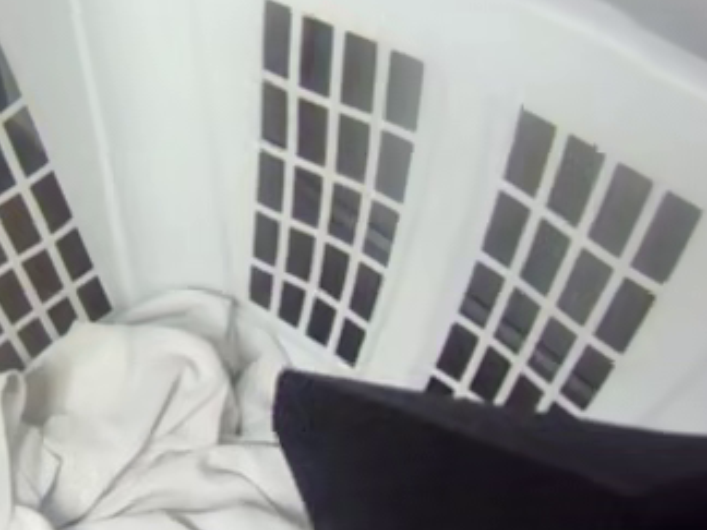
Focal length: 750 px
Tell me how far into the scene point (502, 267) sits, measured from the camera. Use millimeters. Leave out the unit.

323

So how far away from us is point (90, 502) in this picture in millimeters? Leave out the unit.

351

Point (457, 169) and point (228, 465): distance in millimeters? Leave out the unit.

184

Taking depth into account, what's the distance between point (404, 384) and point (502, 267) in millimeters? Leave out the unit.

100

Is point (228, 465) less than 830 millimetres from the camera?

yes

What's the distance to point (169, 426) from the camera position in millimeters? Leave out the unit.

379

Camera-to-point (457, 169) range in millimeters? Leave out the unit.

309

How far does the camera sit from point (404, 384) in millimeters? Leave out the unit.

394

